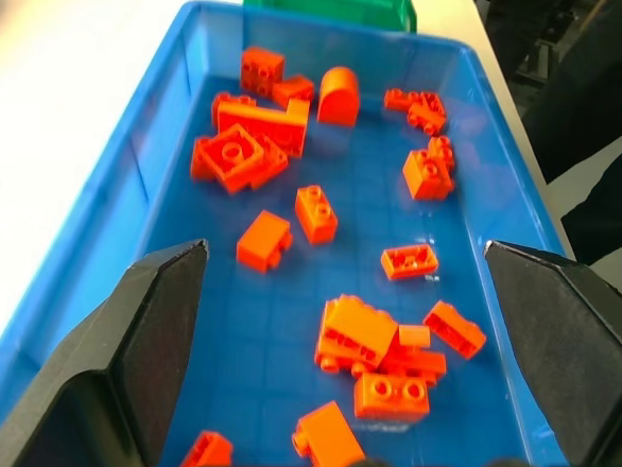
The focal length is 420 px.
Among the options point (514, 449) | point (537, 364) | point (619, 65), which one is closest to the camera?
point (537, 364)

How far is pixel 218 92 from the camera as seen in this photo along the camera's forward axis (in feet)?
1.074

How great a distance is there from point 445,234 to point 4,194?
27.4 centimetres

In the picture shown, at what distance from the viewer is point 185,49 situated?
28.6 centimetres

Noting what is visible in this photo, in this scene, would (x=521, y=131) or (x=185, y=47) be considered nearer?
(x=185, y=47)

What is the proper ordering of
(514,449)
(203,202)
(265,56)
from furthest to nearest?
1. (265,56)
2. (203,202)
3. (514,449)

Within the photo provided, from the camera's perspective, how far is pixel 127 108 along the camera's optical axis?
0.704ft

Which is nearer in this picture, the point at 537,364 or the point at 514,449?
the point at 537,364

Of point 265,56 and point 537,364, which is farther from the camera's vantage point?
point 265,56

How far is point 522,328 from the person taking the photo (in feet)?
0.274

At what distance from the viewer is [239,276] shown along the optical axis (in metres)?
0.229

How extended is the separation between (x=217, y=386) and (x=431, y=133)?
0.246 meters

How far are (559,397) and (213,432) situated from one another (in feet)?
0.489

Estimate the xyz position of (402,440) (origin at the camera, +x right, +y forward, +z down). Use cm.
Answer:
(4.2, 18.8, 9.5)

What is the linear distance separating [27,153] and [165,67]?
112 millimetres

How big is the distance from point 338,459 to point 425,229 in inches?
6.02

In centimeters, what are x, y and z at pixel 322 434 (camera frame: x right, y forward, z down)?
(0.5, 17.3, 8.4)

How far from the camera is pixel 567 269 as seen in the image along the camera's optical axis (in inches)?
2.90

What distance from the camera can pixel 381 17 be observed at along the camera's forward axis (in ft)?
1.082

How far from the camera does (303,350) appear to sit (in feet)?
0.684

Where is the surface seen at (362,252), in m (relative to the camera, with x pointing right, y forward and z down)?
(0.031, 0.251, 0.011)

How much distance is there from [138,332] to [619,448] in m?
0.073

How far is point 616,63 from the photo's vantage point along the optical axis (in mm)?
618
